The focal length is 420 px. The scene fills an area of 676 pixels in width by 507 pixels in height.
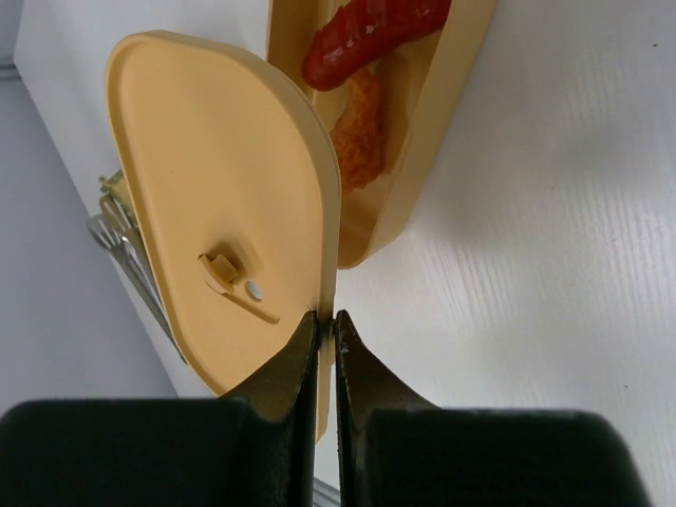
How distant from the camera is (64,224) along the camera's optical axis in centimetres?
77.6

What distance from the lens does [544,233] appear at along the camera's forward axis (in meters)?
0.202

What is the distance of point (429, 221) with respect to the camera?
246mm

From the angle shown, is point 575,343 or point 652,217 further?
point 575,343

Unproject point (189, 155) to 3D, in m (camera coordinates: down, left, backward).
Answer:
(-0.034, 0.050, -0.140)

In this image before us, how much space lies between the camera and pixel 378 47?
0.647ft

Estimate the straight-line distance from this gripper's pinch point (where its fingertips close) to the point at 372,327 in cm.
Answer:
18.0

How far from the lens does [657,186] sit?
163 millimetres

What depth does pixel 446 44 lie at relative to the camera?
0.531 ft

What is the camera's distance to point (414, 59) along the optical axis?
8.18 inches

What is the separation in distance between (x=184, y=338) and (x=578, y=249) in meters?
0.204

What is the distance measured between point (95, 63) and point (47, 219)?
0.412 m

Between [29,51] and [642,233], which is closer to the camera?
[642,233]

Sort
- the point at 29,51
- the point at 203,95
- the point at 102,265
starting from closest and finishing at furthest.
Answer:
the point at 203,95, the point at 29,51, the point at 102,265

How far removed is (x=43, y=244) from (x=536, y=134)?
84.8cm

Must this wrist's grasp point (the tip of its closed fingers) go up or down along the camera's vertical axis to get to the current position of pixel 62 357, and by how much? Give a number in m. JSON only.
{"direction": "down", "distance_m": 0.167}

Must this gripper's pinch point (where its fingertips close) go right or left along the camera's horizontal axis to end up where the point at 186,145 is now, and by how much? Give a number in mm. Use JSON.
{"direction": "left", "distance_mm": 47}

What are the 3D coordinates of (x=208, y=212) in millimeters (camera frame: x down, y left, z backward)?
(-16, 48, -152)

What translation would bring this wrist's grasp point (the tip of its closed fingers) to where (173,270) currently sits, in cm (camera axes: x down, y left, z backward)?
(-1.4, 7.3, -4.3)

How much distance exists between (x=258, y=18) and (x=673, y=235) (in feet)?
0.866

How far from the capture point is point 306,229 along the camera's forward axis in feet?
0.400

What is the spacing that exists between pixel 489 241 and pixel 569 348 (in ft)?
0.229

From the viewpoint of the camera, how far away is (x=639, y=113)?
158 millimetres

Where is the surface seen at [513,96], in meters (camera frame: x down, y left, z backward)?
(-0.073, -0.080, -0.186)

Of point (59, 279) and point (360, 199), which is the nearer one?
point (360, 199)

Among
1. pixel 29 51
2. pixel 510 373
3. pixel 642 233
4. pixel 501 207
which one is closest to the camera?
pixel 642 233

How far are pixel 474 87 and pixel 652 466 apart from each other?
21.3cm
